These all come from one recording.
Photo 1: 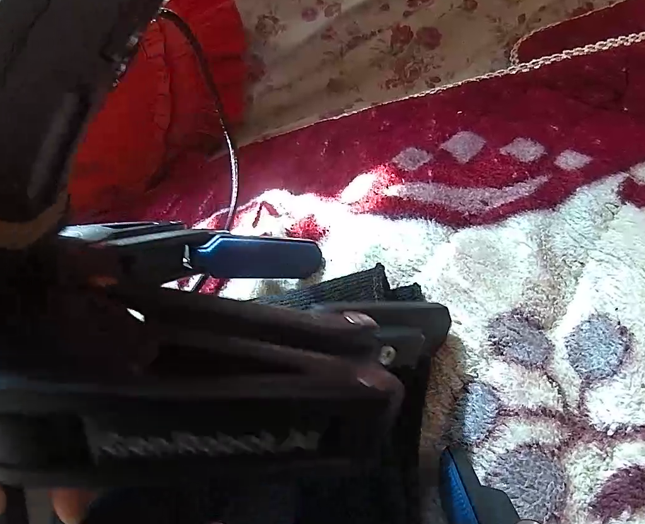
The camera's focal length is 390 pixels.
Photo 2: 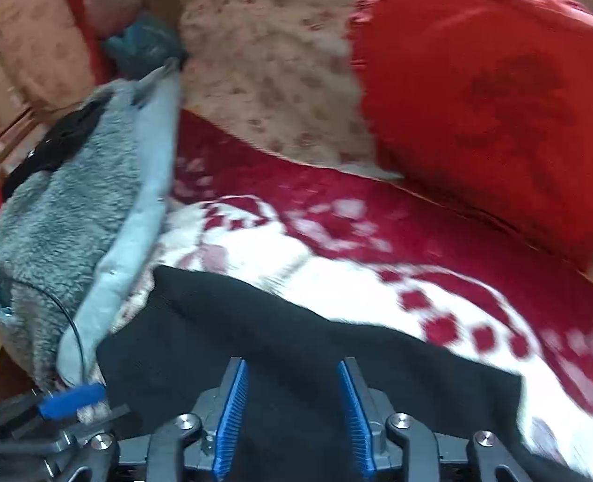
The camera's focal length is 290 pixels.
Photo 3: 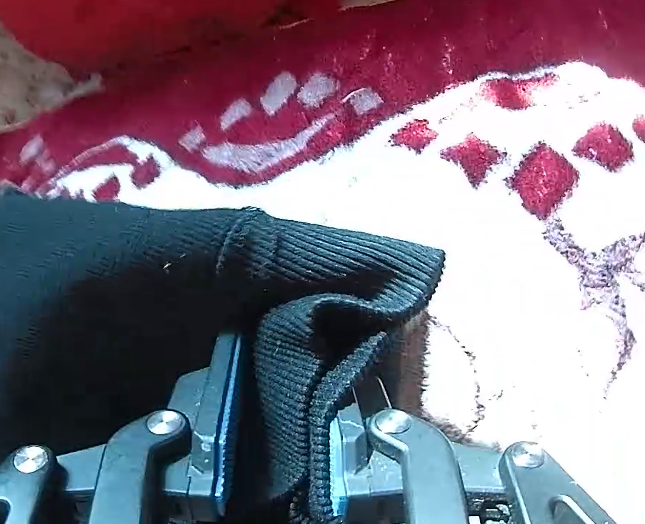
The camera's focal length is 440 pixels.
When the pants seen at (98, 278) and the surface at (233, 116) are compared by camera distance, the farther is the surface at (233, 116).
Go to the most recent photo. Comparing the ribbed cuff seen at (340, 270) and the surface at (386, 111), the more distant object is the surface at (386, 111).
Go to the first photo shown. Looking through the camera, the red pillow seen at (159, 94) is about 323 mm away.
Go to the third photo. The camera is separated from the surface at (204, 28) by 290 mm.
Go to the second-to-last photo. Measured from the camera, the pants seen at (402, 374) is 134 mm away.
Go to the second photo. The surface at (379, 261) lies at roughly 221 mm from the camera.
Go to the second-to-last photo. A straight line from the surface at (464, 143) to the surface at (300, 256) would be 186 mm long.
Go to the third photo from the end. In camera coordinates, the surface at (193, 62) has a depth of 316 mm.
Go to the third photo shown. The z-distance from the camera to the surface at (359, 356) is 105 mm.
